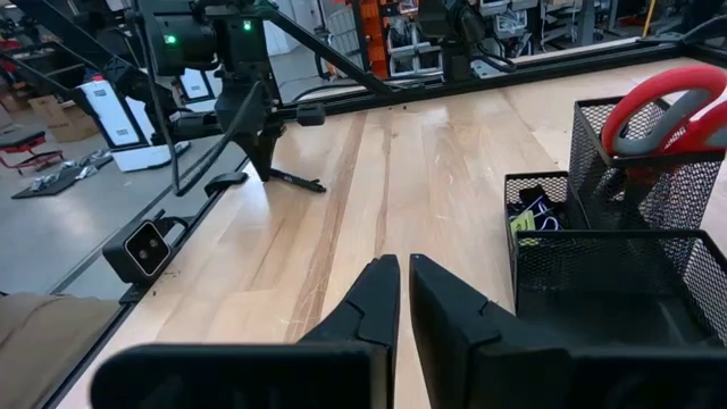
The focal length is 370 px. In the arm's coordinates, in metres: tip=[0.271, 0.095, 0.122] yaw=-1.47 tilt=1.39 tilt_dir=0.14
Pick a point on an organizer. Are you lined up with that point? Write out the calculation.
Organizer: pixel (627, 203)
Where the gripper would land if lowered straight down: below the picture
Error right in the picture ~ 0.139 m
Error up in the picture ~ 0.110 m
Picture right, in the arm's axes = (cos(yaw), sin(yaw)) = (cos(-1.47), sin(-1.47)) = (0.101, -0.995)
Picture up, in the arm's axes = (-sin(yaw), cos(yaw)) = (0.995, 0.101)
Move = error right * picture right + error up * picture up = 0.139 * (0.101, -0.995) + 0.110 * (0.995, 0.101) = (0.123, -0.127) m
Target = tip + move = (0.271, 0.095) + (0.123, -0.127) = (0.394, -0.032) m
Length of the move = sqrt(0.123**2 + (-0.127)**2) = 0.177 m
Lined up (within 0.02 m)? 0.177 >= 0.02, so no
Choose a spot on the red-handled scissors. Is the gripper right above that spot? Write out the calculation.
Red-handled scissors: pixel (700, 80)
Where the gripper would land if lowered straight down: below the picture
Error right in the picture ~ 0.134 m
Error up in the picture ~ 0.072 m
Picture right, in the arm's axes = (cos(yaw), sin(yaw)) = (cos(-1.47), sin(-1.47)) = (0.101, -0.995)
Picture up, in the arm's axes = (-sin(yaw), cos(yaw)) = (0.995, 0.101)
Move = error right * picture right + error up * picture up = 0.134 * (0.101, -0.995) + 0.072 * (0.995, 0.101) = (0.085, -0.126) m
Target = tip + move = (0.271, 0.095) + (0.085, -0.126) = (0.356, -0.031) m
Length of the move = sqrt(0.085**2 + (-0.126)**2) = 0.152 m
Lined up (within 0.02 m)? 0.152 >= 0.02, so no
